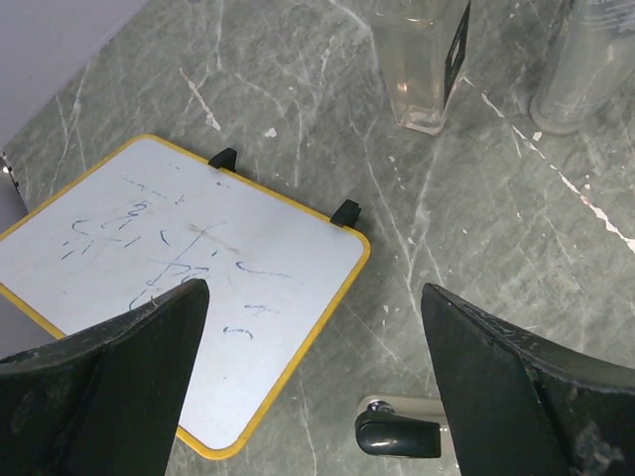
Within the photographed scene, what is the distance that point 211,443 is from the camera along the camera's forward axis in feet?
0.82

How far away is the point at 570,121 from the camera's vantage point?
31.3 centimetres

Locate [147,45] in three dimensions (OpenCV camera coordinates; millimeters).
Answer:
(-217, -250, 492)

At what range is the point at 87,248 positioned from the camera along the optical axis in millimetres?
346

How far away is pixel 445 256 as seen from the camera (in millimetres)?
354

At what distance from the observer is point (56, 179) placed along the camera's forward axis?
510mm

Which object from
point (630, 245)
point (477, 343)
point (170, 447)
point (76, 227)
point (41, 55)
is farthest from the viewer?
point (41, 55)

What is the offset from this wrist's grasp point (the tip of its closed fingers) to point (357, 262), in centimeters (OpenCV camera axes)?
(3.4, 0.0, 18.4)

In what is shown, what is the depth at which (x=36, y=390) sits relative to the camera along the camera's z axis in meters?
0.06

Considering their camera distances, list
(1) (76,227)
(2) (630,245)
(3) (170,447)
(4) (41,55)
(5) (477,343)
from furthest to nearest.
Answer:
1. (4) (41,55)
2. (1) (76,227)
3. (2) (630,245)
4. (3) (170,447)
5. (5) (477,343)

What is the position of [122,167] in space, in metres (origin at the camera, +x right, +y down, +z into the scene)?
(-0.204, -0.078, 0.406)

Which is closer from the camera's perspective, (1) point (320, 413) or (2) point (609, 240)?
(2) point (609, 240)

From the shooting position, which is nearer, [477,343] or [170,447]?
[477,343]

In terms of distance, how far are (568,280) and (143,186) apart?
40.1 centimetres

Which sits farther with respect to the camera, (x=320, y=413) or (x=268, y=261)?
(x=320, y=413)

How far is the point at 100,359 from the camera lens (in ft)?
0.26

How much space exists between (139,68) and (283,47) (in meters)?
0.20

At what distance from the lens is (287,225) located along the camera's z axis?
0.36 metres

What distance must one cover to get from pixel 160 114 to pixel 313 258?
0.941 feet

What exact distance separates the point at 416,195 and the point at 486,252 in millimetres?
81

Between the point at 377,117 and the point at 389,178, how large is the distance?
0.212 feet

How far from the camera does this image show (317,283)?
32.2 cm

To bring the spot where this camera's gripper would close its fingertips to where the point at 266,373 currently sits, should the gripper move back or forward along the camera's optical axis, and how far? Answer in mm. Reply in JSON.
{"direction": "forward", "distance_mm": 129}

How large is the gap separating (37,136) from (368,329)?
0.52m

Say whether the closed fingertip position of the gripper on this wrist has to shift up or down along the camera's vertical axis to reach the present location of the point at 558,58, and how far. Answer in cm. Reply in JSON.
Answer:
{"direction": "up", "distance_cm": 14.0}

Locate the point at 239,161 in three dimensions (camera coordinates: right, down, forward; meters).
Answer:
(-0.085, -0.088, 0.430)

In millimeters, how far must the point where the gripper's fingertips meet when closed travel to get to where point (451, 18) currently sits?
198
